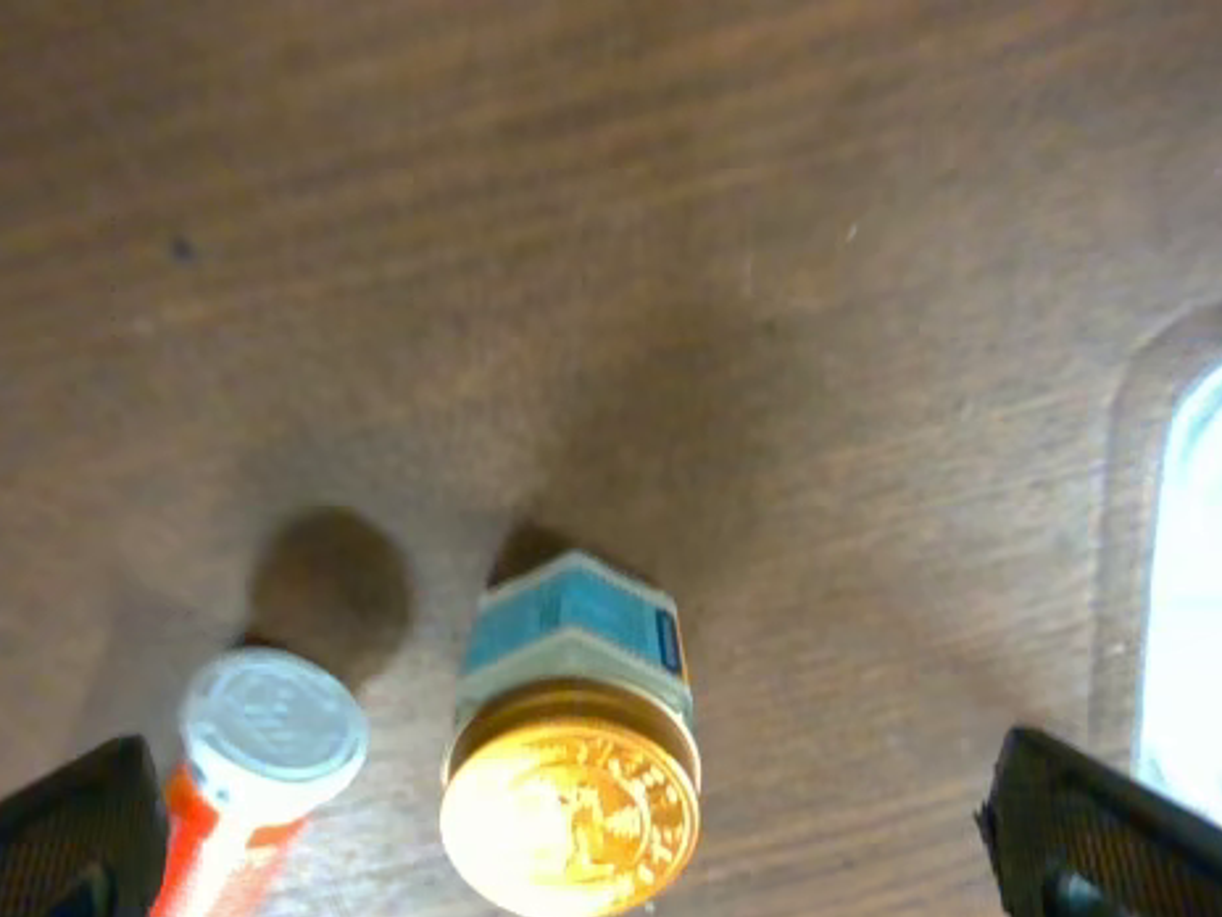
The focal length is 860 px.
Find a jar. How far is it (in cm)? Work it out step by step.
Position in the image: (572, 754)
Edge pixels: (456, 737), (691, 737)
Apparent size = 691 - 456 = 235 px
Actual size: about 3.7 cm
Depth = focal length * actual size / apparent size = 860 * 3.7 / 235 = 13.5 cm
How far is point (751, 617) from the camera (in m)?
0.175
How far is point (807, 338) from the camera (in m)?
0.155
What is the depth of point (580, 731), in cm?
12.7
